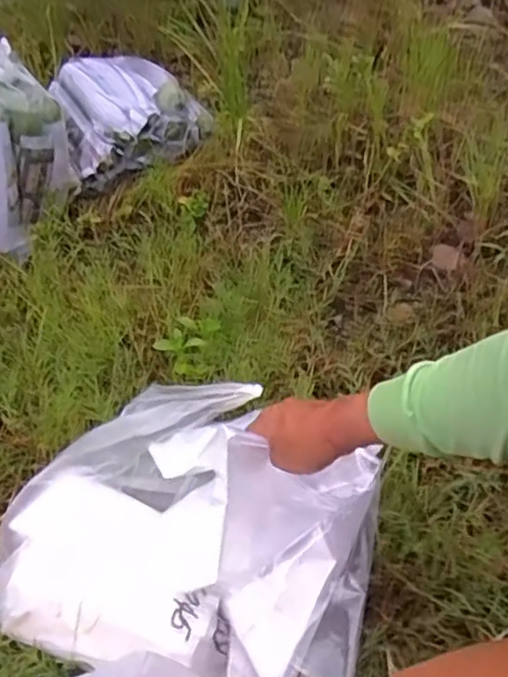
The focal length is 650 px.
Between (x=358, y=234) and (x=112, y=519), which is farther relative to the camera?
(x=358, y=234)

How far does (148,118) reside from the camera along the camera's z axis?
1.147 meters

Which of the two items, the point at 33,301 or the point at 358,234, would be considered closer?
the point at 33,301

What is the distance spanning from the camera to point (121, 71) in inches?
48.07

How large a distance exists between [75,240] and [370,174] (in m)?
0.516

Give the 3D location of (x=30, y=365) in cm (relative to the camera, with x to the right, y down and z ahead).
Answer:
(-29.1, 3.5, 84.3)

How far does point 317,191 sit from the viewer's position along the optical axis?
110.6cm

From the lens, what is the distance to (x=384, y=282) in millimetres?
1014

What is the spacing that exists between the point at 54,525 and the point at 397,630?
39.2 cm

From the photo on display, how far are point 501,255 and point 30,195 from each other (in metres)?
0.749

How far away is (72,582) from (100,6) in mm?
1366

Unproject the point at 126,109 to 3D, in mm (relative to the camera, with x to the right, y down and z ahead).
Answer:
(-225, -404, 1136)

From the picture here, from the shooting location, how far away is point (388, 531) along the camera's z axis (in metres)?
0.726

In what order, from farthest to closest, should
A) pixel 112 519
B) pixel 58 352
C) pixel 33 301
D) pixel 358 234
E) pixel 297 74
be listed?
1. pixel 297 74
2. pixel 358 234
3. pixel 33 301
4. pixel 58 352
5. pixel 112 519

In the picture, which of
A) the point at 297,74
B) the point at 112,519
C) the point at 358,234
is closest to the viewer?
the point at 112,519

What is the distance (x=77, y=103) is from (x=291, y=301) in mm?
577

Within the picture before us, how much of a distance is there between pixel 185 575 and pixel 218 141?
2.616ft

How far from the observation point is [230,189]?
1.132m

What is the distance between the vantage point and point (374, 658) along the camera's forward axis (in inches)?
26.28

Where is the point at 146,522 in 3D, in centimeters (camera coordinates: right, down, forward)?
(-12.3, 21.2, 74.2)

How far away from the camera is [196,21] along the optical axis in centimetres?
152.4

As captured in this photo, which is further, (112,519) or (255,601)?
(112,519)

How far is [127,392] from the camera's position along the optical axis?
86.0 cm
